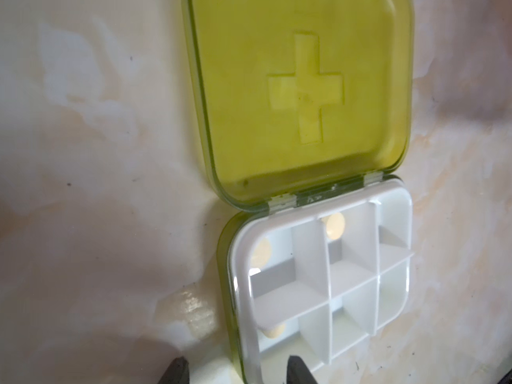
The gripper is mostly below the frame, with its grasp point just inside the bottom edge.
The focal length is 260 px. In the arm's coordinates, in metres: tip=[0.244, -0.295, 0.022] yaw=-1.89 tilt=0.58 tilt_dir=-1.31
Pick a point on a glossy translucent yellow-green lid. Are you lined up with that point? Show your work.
Glossy translucent yellow-green lid: at (303, 65)
Where the gripper would land: (219, 359)
Error right in the picture ~ 0.033 m
Error up in the picture ~ 0.104 m
Picture right, in the arm's axes = (cos(yaw), sin(yaw)) = (cos(-1.89), sin(-1.89)) = (-0.314, -0.949)
Picture up, in the arm's axes = (-sin(yaw), cos(yaw)) = (0.949, -0.314)
Move = error right * picture right + error up * picture up = 0.033 * (-0.314, -0.949) + 0.104 * (0.949, -0.314) = (0.088, -0.064) m
Goal = tip + move = (0.244, -0.295) + (0.088, -0.064) = (0.332, -0.359) m
Length of the move = sqrt(0.088**2 + (-0.064)**2) = 0.109 m
Lined up (within 0.02 m)? 0.109 >= 0.02, so no
